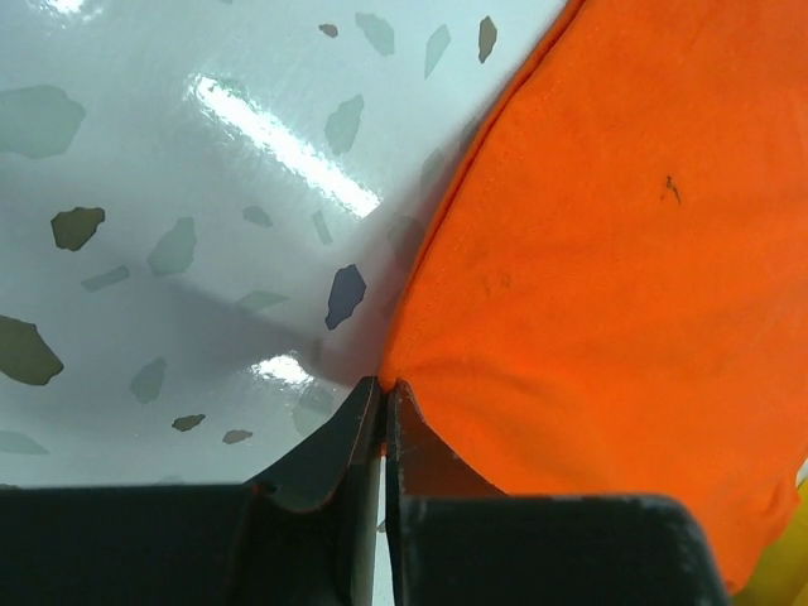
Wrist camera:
Which way is the orange cloth located at [599, 335] from the fingertips, left or right, and how far (mm)?
=> The left/right displacement of the orange cloth located at [599, 335] relative to the tool tip is 91 millimetres right.
The orange cloth located at [599, 335]: still ahead of the fingertips after they advance 100 millimetres in the direction they face? Yes or no?
=> No
